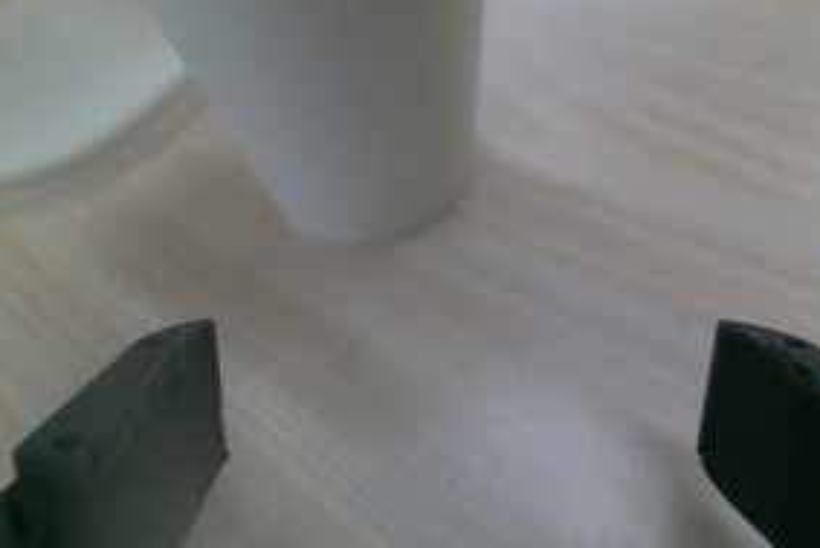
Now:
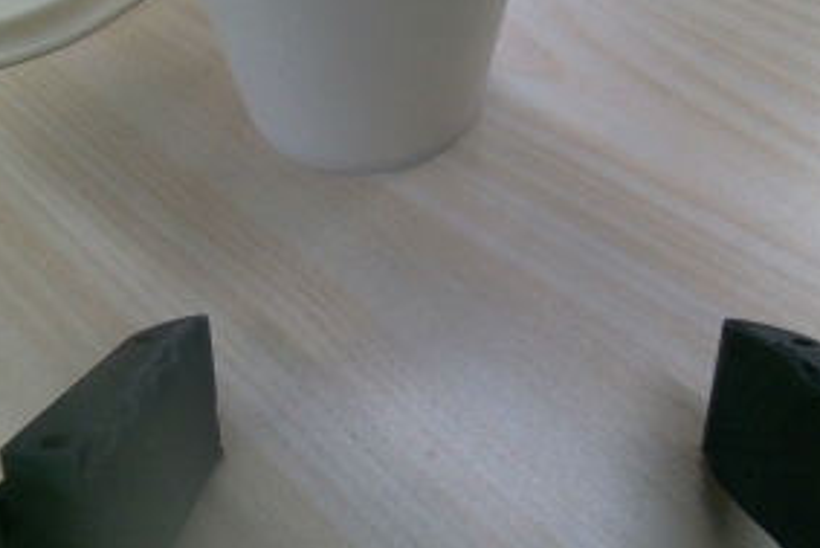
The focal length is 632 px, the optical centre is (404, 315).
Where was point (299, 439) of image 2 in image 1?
[339, 479]
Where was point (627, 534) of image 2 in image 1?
[628, 538]
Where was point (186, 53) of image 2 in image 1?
[223, 161]
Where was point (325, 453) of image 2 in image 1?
[362, 489]
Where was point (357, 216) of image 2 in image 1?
[375, 283]
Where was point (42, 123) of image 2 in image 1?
[112, 236]
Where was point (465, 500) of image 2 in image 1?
[482, 519]
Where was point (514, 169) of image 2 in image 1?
[508, 225]
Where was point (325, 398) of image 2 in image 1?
[359, 443]
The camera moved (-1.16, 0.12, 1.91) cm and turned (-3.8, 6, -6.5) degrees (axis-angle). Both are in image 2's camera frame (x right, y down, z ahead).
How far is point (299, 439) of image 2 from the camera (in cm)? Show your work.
Same point in image 1: (339, 479)
Lens distortion: small
With the camera's turn undone = (339, 479) rotated by (3.8, -6, 6.5) degrees = (257, 425)
Parallax in x = 257 - 299 = -42 px
Pixels from centre = 257 - 404 = -147 px
Depth = (focal length * move right - pixels from centre * move ahead) / parallax = (632 * (-1.16) - (-147) * 1.91) / (-42) = (-733.12 - (-280.77)) / (-42) = -452.35 / (-42) = 10.8 cm
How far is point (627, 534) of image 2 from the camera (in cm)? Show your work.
Same point in image 1: (628, 538)
Lens distortion: small
With the camera's turn undone = (628, 538) rotated by (3.8, -6, 6.5) degrees = (529, 505)
Parallax in x = 529 - 627 = -98 px
Pixels from centre = 529 - 404 = 125 px
Depth = (focal length * move right - pixels from centre * move ahead) / parallax = (632 * (-1.16) - 125 * 1.91) / (-98) = (-733.12 - 238.75) / (-98) = -971.87 / (-98) = 9.9 cm
